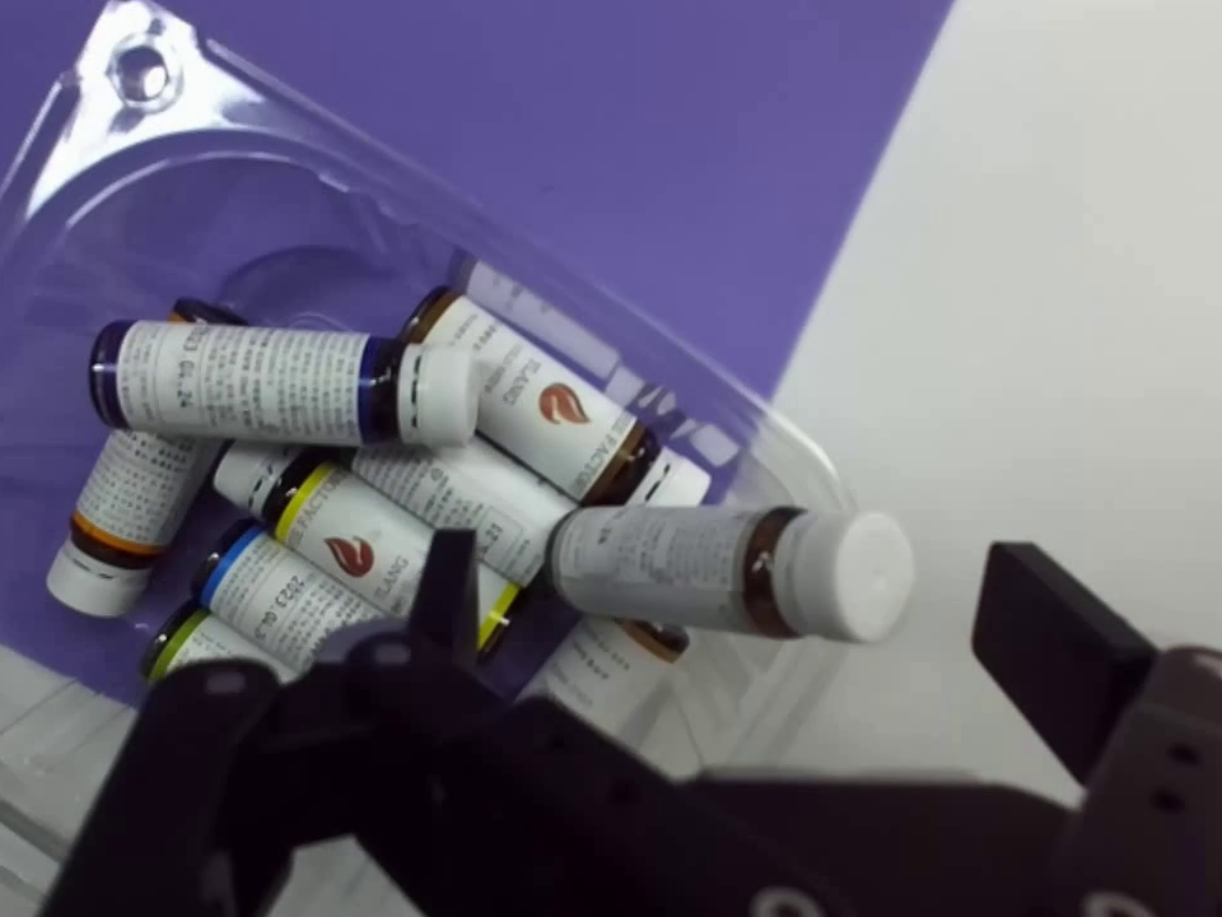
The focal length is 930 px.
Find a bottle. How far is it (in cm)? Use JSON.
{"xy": [783, 571], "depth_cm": 15.9}
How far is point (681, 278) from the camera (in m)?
0.237
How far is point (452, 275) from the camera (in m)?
0.237
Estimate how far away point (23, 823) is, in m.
0.266
